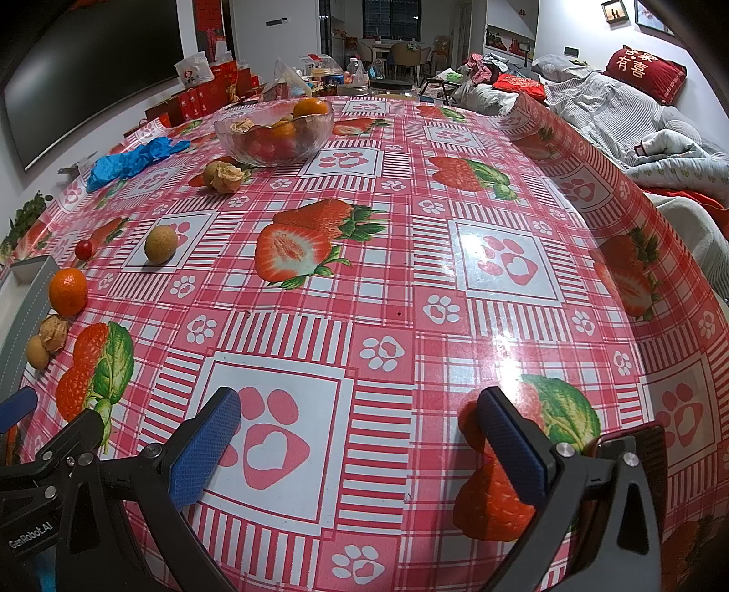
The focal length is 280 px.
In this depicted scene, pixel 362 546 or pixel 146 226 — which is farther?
pixel 146 226

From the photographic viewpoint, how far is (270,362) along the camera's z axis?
0.407 ft

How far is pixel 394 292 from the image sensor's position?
0.485 ft

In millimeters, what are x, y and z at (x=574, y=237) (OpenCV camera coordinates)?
(188, -64, 182)

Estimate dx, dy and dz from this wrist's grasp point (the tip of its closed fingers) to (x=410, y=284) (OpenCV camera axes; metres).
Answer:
(0.028, -0.051, 0.022)

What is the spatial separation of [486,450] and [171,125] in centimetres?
220.3

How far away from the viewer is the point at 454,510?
85 mm

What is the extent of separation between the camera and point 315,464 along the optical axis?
98 millimetres

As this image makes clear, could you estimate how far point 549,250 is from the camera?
17.0cm

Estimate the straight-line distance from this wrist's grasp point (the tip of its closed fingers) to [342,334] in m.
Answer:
0.027

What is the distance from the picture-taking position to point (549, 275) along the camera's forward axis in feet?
0.511

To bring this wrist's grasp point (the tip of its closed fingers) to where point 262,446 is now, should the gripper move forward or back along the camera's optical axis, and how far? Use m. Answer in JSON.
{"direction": "back", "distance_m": 0.028}

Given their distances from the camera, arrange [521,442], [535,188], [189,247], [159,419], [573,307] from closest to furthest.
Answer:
[521,442] < [159,419] < [573,307] < [189,247] < [535,188]

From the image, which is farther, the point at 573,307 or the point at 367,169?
the point at 367,169

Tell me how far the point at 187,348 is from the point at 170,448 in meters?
0.076

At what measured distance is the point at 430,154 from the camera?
258 millimetres

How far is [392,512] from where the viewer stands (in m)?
0.086

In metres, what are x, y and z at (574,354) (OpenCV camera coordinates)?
(0.122, 0.024, 0.122)

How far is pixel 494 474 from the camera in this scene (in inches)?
3.60

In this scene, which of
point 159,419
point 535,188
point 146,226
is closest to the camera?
point 159,419

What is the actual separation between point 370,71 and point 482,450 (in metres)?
0.890

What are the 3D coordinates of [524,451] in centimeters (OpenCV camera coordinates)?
(5.0, 4.2, 6.6)

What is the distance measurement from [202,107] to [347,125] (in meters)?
2.047

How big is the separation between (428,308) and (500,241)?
8.7 cm

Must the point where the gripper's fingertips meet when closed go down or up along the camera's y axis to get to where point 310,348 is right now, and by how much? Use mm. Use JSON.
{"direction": "up", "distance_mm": 19}

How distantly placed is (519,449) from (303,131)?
0.274m
